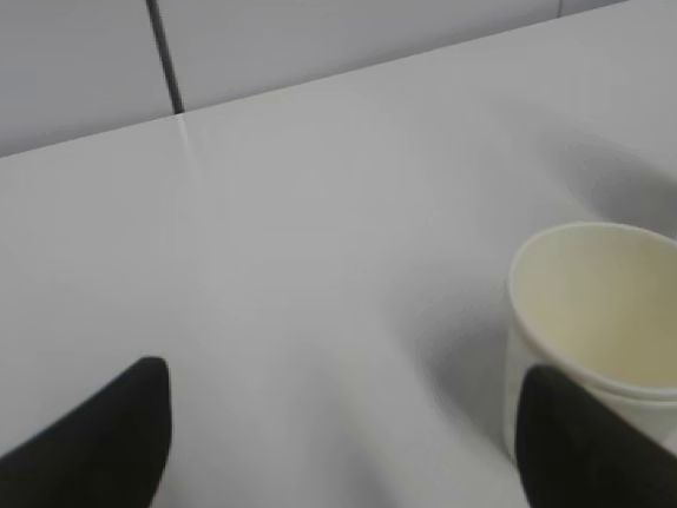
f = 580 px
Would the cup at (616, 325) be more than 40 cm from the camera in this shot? No.
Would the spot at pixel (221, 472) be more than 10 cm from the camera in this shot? Yes.
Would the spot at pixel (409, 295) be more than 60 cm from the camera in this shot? No.
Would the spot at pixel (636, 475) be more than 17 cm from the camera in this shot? No.
